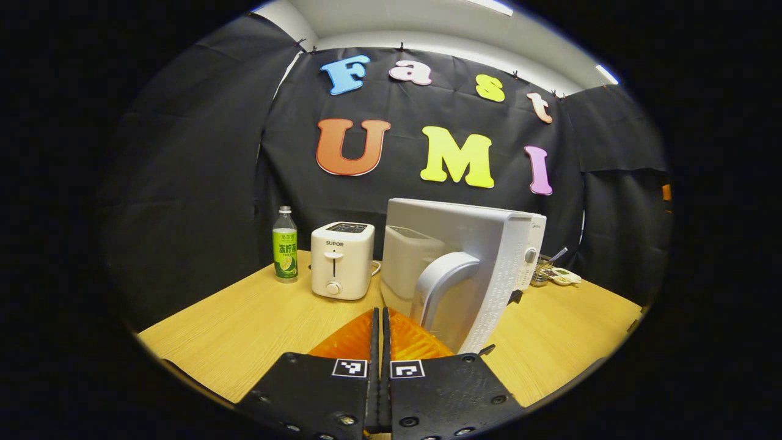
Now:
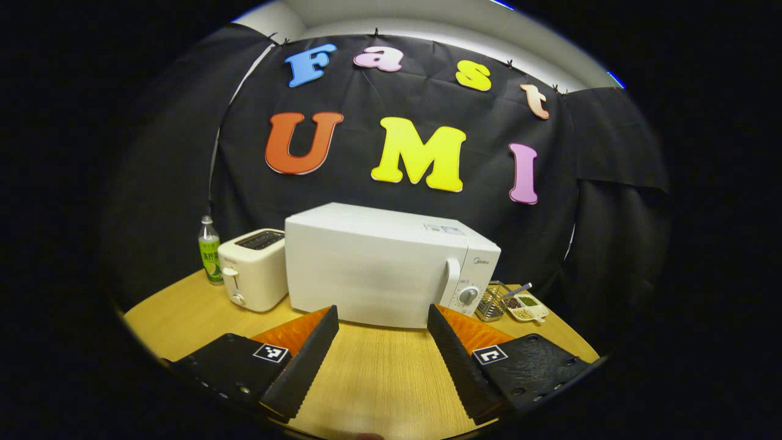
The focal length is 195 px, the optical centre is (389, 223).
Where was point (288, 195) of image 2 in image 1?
[343, 195]
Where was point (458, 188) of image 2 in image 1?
[491, 185]
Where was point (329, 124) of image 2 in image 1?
[379, 131]
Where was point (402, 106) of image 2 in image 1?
[437, 116]
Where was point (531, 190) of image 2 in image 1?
[546, 183]
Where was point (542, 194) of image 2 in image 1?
[555, 186]
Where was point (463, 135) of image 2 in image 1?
[489, 141]
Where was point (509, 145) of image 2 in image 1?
[525, 148]
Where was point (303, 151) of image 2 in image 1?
[357, 155]
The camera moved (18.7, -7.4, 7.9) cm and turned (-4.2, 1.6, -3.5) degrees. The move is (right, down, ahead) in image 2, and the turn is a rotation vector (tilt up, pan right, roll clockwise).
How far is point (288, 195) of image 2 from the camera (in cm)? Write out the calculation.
Match in image 1: (343, 195)
Lens distortion: too large to triangulate
Depth by eye ≈ 65.2 cm
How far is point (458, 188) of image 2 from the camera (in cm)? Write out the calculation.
Match in image 1: (491, 185)
Lens distortion: too large to triangulate
Depth by eye ≈ 68.1 cm
